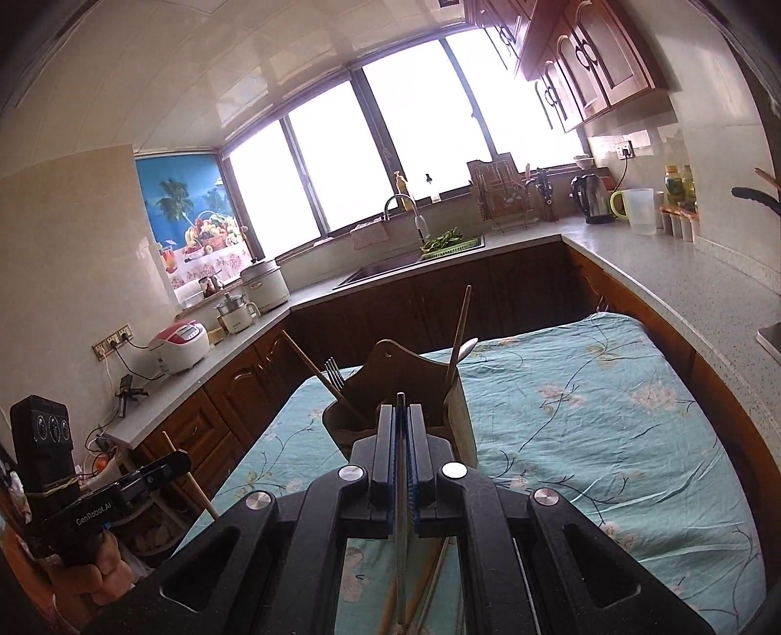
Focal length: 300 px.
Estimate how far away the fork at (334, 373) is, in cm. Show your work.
Actual size ≈ 4.1 cm
Opposite edges: (327, 359), (342, 389)
Size in pixels = √((342 - 327)² + (389 - 359)²) = 34 px
Distance from the camera = focal length · actual size / size in pixels = 300 · 4.1 / 34 = 36.2 cm
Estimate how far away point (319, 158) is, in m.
1.90
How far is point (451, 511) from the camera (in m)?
0.07
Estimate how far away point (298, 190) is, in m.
2.04
